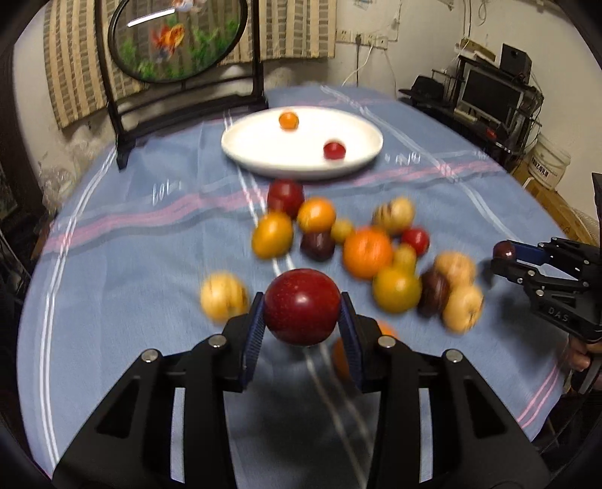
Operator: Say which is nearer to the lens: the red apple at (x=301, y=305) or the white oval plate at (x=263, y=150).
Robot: The red apple.
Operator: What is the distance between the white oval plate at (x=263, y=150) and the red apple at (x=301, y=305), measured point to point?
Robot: Approx. 30.7 centimeters.
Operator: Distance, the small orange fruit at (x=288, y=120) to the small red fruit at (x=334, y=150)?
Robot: Approx. 14.3 centimeters.
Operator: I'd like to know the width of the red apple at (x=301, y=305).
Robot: Approx. 3.5 centimeters.
